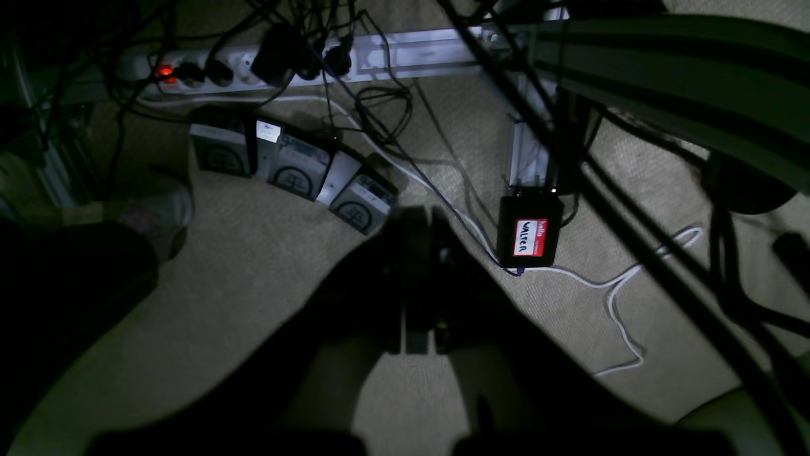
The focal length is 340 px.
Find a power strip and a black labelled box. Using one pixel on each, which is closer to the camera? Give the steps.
Power strip: at (245, 66), depth ≈ 46.1 cm
Black labelled box: at (529, 232), depth ≈ 59.1 cm
Compare the depths: 46.1 < 59.1
Answer: power strip
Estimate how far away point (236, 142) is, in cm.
56.5
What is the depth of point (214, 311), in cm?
79.7
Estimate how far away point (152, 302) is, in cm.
79.4
